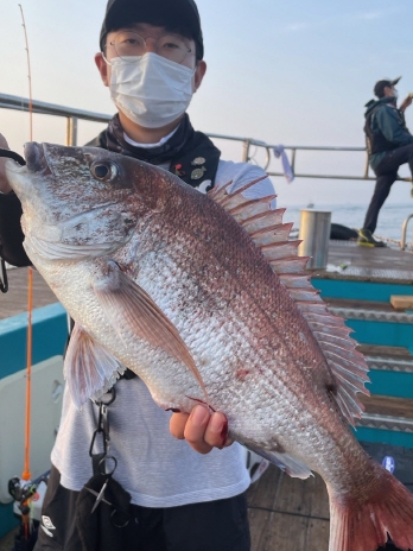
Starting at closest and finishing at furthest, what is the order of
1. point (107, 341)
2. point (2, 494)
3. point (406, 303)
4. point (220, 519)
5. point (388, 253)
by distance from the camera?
point (107, 341)
point (220, 519)
point (2, 494)
point (406, 303)
point (388, 253)

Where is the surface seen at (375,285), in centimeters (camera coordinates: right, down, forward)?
(177, 11, 519)

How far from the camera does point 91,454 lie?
4.75 feet

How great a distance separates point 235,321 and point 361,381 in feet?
1.31

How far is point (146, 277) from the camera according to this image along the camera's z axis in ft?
3.73

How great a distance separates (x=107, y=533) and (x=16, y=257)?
849 millimetres

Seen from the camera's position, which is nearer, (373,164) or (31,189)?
(31,189)

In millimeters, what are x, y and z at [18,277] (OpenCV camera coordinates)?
(-1747, 20, 4676)

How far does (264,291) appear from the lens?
1195 mm

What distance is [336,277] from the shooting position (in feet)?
17.1

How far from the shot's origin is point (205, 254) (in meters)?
1.16

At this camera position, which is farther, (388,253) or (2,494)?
(388,253)

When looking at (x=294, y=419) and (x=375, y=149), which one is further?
(x=375, y=149)

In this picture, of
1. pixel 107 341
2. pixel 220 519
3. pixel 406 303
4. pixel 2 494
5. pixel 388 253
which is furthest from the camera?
pixel 388 253

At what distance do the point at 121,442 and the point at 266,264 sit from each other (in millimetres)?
726

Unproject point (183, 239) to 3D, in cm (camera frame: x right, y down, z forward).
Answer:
(-5, -8, 116)

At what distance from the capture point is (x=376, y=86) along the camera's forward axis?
24.7 feet

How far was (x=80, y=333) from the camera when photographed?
125 centimetres

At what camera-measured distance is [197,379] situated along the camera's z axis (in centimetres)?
113

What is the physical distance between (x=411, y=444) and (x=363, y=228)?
536cm

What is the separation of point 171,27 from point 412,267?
499 centimetres

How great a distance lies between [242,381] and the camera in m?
1.15

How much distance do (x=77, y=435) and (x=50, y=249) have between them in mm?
679
